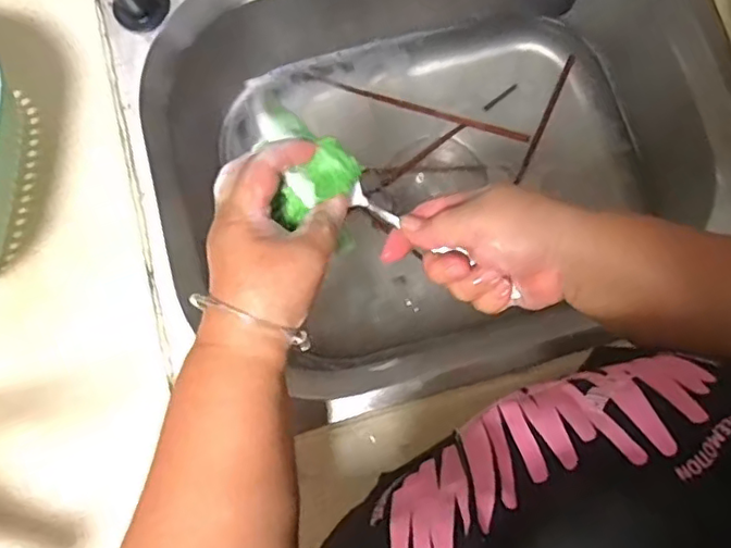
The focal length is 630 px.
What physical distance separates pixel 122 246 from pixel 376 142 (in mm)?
298

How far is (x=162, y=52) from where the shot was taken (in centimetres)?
51.7

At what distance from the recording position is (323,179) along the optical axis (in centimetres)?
38.5

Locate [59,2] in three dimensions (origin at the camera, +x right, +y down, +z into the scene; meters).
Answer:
(-0.258, -0.231, 0.542)

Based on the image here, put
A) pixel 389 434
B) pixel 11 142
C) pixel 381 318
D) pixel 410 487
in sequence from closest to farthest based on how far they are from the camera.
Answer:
pixel 410 487 < pixel 389 434 < pixel 11 142 < pixel 381 318

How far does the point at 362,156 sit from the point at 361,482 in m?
0.362

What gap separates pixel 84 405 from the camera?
1.624 feet

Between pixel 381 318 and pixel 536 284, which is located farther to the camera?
pixel 381 318

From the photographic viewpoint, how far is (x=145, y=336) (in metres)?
0.498

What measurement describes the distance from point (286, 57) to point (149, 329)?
312mm

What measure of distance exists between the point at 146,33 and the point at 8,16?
0.364ft

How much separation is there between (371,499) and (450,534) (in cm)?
5.2

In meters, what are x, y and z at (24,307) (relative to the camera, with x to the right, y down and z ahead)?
(-0.254, 0.023, 0.505)

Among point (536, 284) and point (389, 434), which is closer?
point (536, 284)

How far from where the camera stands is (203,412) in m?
0.344

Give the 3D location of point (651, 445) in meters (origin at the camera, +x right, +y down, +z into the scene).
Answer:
(0.111, 0.066, 0.244)

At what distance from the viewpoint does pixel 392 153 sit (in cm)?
69.6

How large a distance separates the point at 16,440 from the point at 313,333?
257 mm

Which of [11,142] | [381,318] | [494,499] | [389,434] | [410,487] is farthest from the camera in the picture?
[381,318]

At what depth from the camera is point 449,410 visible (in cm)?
46.6

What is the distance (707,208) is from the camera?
50.9 cm

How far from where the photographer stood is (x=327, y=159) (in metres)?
0.383

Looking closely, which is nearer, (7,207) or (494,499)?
(494,499)
